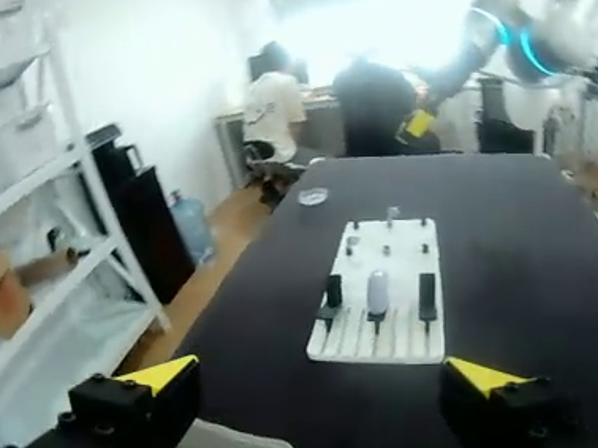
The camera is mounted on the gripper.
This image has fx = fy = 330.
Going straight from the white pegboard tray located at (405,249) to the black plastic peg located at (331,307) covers 0.169 m.
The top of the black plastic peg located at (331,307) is 0.040 m above the table.
